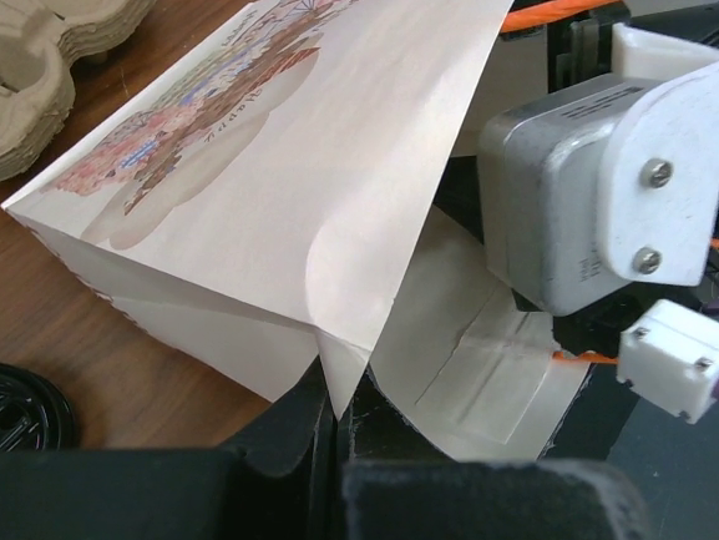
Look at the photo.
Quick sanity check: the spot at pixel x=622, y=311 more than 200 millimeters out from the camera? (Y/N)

N

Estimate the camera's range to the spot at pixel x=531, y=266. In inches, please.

4

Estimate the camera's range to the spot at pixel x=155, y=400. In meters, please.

0.32

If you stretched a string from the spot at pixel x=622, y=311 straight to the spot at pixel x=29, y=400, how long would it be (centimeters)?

30

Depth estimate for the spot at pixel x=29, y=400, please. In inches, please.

11

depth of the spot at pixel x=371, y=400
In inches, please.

4

